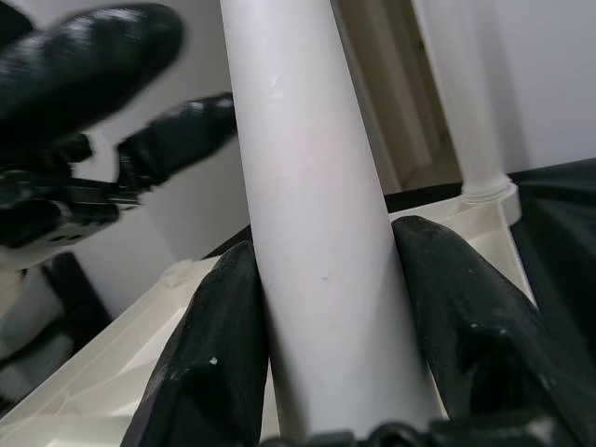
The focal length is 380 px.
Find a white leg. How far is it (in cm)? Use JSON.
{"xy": [348, 372], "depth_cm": 7.0}
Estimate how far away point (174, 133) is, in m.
0.160
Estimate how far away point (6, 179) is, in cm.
11.3
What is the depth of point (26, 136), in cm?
10.4
